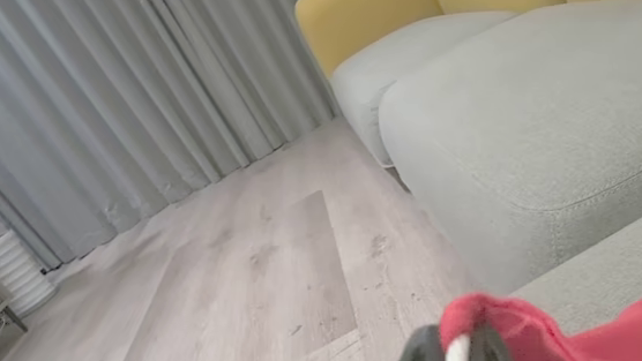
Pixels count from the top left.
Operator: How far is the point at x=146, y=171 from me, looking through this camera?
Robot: 371.1 centimeters, roughly.
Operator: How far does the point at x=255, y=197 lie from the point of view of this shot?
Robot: The camera is 282.6 centimeters from the point at x=255, y=197.
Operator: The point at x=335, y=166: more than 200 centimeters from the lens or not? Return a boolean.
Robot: True
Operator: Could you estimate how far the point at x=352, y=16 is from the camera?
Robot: Estimated at 272.6 centimeters.
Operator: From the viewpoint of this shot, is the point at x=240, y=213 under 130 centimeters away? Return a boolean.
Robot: False
